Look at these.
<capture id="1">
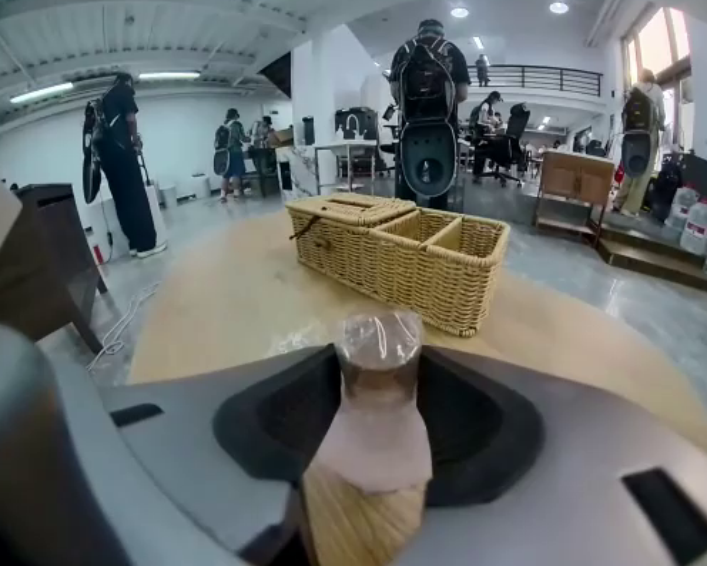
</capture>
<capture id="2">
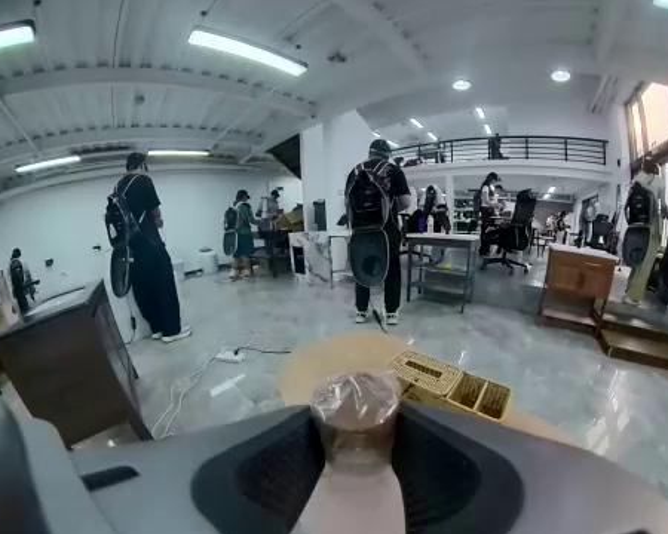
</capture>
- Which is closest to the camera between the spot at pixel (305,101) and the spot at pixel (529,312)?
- The spot at pixel (529,312)
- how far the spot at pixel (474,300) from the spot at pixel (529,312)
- 0.67 metres
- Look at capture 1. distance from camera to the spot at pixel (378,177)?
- 3.01 metres
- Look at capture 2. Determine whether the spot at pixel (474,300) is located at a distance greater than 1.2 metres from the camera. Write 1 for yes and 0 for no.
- 1
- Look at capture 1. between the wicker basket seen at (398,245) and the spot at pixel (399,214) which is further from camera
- The spot at pixel (399,214)
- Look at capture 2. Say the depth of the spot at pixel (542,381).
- 0.98 metres
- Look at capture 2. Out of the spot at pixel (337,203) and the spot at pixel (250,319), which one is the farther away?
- The spot at pixel (337,203)
